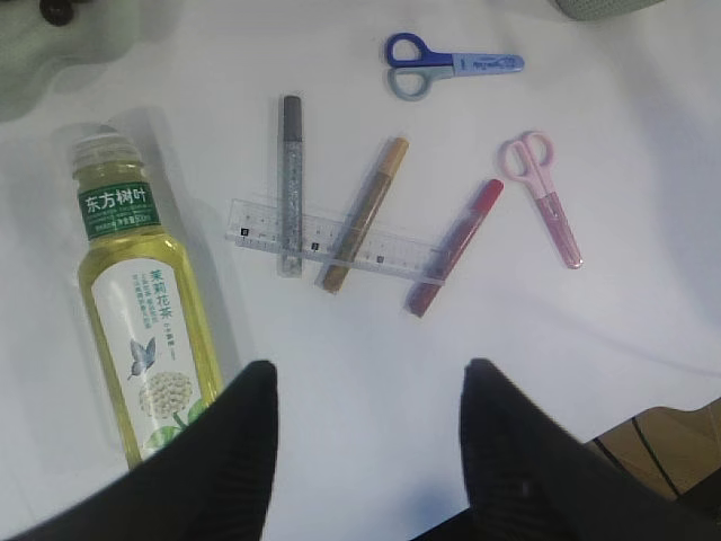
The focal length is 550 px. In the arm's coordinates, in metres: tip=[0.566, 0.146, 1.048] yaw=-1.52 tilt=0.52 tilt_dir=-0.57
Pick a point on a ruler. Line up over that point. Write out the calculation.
Ruler: at (389, 254)
Where the gripper would land: (237, 316)
Error right in the image ≈ 0.111 m
Error up in the image ≈ 0.045 m
Image right, in the arm's axes = (cos(yaw), sin(yaw)) = (cos(-1.52), sin(-1.52)) = (0.051, -0.999)
Image up, in the arm's axes = (-sin(yaw), cos(yaw)) = (0.999, 0.051)
Move = error right * image right + error up * image up = 0.111 * (0.051, -0.999) + 0.045 * (0.999, 0.051) = (0.051, -0.109) m
New position = tip + move = (0.566, 0.146) + (0.051, -0.109) = (0.617, 0.037) m
Length of the move = sqrt(0.051^2 + (-0.109)^2) = 0.120 m
Lined up before moving (within 0.02 m)? 0.120 >= 0.02, so no
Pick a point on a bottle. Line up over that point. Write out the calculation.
Bottle: at (141, 298)
Where the gripper would land: (237, 316)
Error right in the image ≈ -0.059 m
Error up in the image ≈ 0.014 m
Image right, in the arm's axes = (cos(yaw), sin(yaw)) = (cos(-1.52), sin(-1.52)) = (0.051, -0.999)
Image up, in the arm's axes = (-sin(yaw), cos(yaw)) = (0.999, 0.051)
Move = error right * image right + error up * image up = -0.059 * (0.051, -0.999) + 0.014 * (0.999, 0.051) = (0.011, 0.060) m
New position = tip + move = (0.566, 0.146) + (0.011, 0.060) = (0.577, 0.206) m
Length of the move = sqrt(0.011^2 + 0.060^2) = 0.061 m
Lined up before moving (within 0.02 m)? 0.061 >= 0.02, so no
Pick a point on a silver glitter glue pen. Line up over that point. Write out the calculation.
Silver glitter glue pen: at (291, 185)
Where the gripper would land: (237, 316)
Error right in the image ≈ 0.035 m
Error up in the image ≈ 0.093 m
Image right, in the arm's axes = (cos(yaw), sin(yaw)) = (cos(-1.52), sin(-1.52)) = (0.051, -0.999)
Image up, in the arm's axes = (-sin(yaw), cos(yaw)) = (0.999, 0.051)
Move = error right * image right + error up * image up = 0.035 * (0.051, -0.999) + 0.093 * (0.999, 0.051) = (0.095, -0.030) m
New position = tip + move = (0.566, 0.146) + (0.095, -0.030) = (0.661, 0.116) m
Length of the move = sqrt(0.095^2 + (-0.030)^2) = 0.100 m
Lined up before moving (within 0.02 m)? 0.100 >= 0.02, so no
